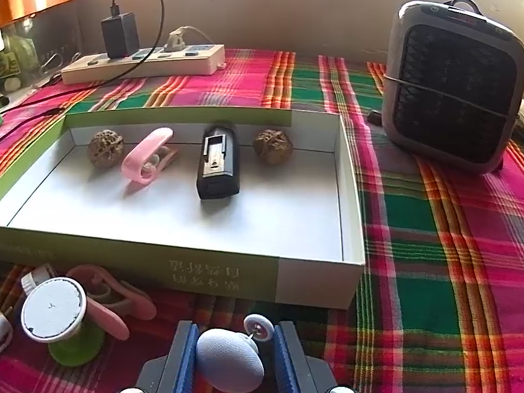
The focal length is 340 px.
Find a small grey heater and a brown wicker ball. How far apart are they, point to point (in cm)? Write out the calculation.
Small grey heater: at (456, 68), depth: about 18.6 cm
Brown wicker ball: at (272, 145), depth: about 22.8 cm
Gap in the image plane: about 15.1 cm
Depth gap = 22.8 - 18.6 = 4.2 cm
Total distance = sqrt(gap in the image plane^2 + depth gap^2) = sqrt(15.1^2 + 4.2^2) = 15.7 cm
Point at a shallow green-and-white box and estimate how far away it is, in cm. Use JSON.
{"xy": [284, 240], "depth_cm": 19.5}
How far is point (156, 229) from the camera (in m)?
0.208
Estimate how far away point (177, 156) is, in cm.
26.1
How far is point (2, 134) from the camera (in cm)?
34.7
